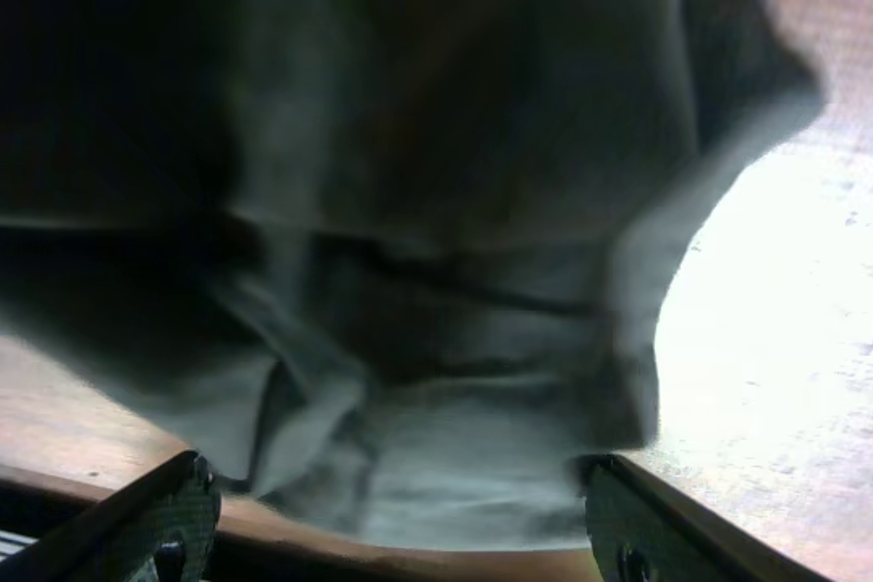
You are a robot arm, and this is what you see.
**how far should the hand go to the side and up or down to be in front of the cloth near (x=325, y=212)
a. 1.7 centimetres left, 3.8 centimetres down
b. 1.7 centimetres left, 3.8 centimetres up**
b

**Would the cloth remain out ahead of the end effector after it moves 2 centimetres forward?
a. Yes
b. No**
a

